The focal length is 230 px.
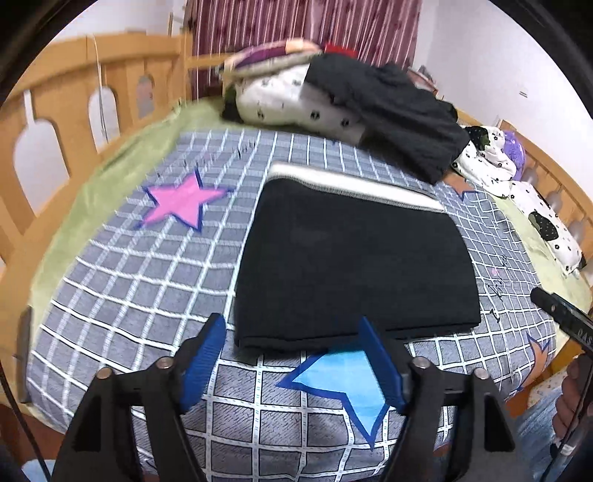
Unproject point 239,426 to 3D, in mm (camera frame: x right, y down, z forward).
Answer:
(-45, 143, 151)

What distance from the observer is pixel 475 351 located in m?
0.219

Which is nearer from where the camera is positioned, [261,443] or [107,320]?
[261,443]

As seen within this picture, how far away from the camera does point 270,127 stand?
62.6 cm

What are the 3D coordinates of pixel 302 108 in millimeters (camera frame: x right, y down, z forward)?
(29, -414, 536)

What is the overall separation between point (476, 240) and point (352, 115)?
0.478m

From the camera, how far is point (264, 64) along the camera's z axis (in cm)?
49.9

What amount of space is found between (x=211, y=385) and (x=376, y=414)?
0.157m

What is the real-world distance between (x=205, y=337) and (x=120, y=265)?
0.251 meters

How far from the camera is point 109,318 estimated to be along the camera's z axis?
0.626ft

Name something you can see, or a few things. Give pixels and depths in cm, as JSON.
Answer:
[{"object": "grey checked blanket", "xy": [148, 281], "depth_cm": 23.8}, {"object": "white waistband", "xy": [355, 187], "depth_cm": 33.3}]

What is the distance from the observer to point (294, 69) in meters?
0.542

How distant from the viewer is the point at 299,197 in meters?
0.306

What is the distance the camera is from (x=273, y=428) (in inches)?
6.09

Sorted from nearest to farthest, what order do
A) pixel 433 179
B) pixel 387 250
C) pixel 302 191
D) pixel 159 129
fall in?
pixel 387 250 → pixel 302 191 → pixel 433 179 → pixel 159 129

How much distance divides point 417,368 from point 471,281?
0.940 ft

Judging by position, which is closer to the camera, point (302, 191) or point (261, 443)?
point (261, 443)

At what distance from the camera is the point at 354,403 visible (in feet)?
0.583
